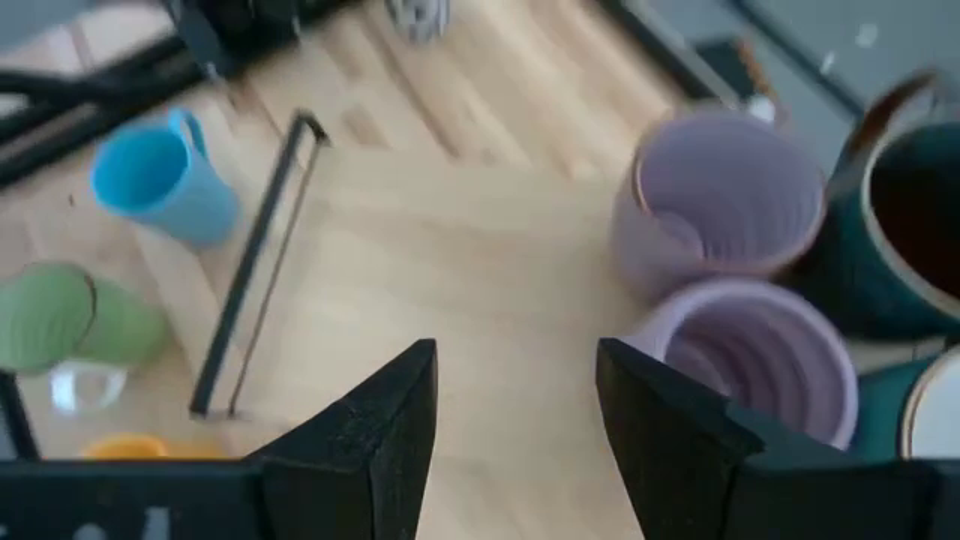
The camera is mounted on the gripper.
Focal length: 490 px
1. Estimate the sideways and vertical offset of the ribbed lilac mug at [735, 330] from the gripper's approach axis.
11.2 centimetres to the right, 5.0 centimetres down.
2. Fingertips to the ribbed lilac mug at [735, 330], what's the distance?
Roughly 16.4 centimetres.
